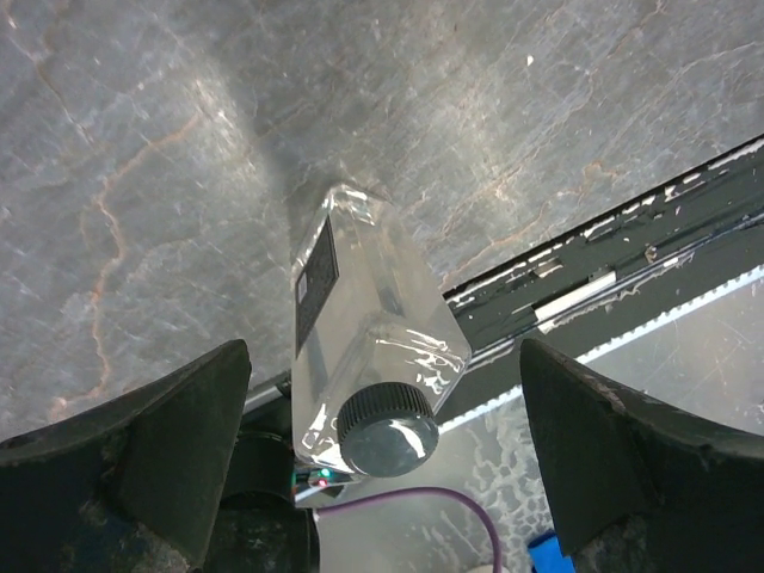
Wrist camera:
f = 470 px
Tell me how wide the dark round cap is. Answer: ~3.2 centimetres
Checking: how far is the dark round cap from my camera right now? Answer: ~15.5 centimetres
